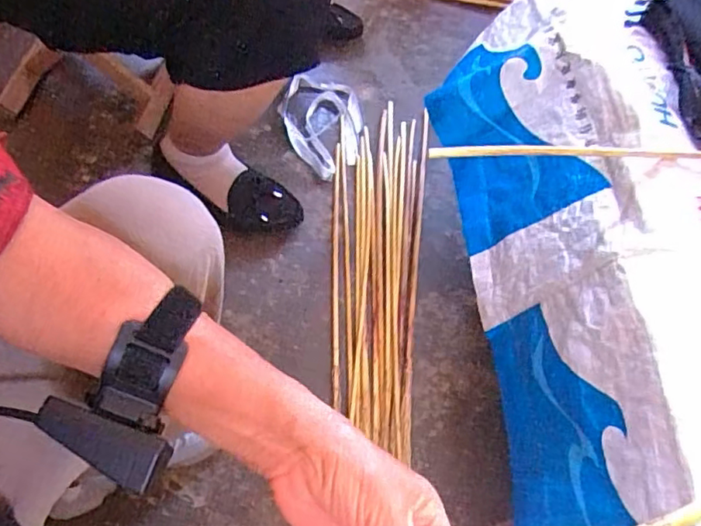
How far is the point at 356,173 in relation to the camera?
36.74 inches

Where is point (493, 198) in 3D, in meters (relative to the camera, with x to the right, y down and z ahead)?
(0.179, -0.082, 0.729)

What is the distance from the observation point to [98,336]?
28.9 cm

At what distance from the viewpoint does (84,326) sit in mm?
287

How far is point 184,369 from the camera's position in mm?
300

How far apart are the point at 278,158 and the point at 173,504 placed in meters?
0.537

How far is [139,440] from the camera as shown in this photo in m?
0.301

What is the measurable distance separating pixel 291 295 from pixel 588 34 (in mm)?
506

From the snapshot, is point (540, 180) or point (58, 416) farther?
point (540, 180)

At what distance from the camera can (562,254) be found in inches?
24.07

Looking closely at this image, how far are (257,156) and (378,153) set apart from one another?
0.663ft

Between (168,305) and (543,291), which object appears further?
(543,291)

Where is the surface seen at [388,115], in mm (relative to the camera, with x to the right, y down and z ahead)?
(64, -255, 995)

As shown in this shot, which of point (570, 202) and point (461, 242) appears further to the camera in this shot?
point (461, 242)

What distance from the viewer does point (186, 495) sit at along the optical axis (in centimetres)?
63.7

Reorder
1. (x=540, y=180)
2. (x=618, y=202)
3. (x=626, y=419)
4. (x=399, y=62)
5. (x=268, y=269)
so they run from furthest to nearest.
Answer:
(x=399, y=62)
(x=268, y=269)
(x=540, y=180)
(x=618, y=202)
(x=626, y=419)

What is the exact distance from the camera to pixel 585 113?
0.663 m

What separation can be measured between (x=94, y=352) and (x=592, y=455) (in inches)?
17.21

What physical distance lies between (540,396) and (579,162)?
0.257m

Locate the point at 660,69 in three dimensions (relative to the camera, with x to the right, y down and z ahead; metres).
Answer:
(0.345, -0.217, 0.659)

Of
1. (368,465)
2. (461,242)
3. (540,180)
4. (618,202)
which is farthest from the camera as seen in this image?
(461,242)

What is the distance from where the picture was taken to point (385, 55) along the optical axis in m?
1.076

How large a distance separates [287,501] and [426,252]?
605 millimetres
